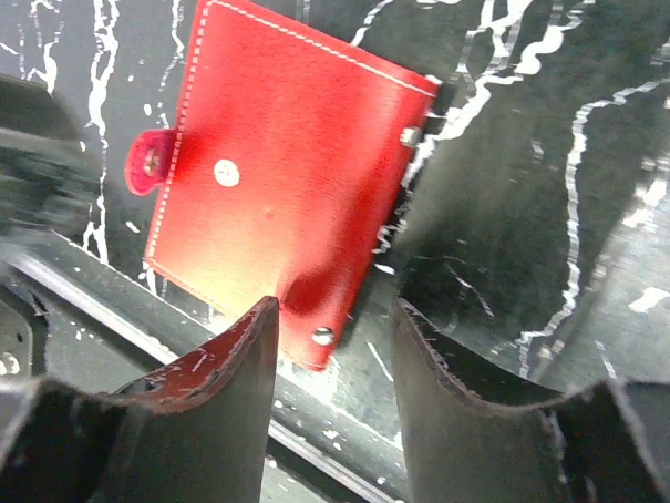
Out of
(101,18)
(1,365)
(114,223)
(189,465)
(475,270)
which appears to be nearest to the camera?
(189,465)

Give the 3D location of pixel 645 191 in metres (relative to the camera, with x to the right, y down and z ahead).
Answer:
(0.083, -0.016, 0.114)

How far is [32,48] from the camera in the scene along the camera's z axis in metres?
0.206

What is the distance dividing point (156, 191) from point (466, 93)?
0.442ft

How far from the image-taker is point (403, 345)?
0.386 ft

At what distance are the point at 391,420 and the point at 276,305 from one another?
0.065 meters

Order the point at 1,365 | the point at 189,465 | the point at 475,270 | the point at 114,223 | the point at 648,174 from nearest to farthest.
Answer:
the point at 189,465 < the point at 648,174 < the point at 475,270 < the point at 114,223 < the point at 1,365

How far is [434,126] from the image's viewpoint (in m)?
0.134

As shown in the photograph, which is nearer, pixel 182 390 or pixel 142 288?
pixel 182 390

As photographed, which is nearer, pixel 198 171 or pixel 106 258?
pixel 198 171

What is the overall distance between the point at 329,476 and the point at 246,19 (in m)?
0.185

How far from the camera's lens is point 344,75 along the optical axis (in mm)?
124

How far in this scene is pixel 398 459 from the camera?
18.2 centimetres

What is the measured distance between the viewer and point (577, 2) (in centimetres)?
11.2

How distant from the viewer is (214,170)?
0.151 metres

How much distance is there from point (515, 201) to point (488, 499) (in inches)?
3.54

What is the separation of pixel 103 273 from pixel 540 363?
0.670ft

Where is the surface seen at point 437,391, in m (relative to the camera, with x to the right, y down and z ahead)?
(0.019, 0.026, 0.080)

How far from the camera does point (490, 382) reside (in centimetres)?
7.7

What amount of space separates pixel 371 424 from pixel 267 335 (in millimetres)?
68

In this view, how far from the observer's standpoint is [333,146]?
131 millimetres

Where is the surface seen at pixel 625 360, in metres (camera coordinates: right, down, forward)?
(0.085, 0.032, 0.125)
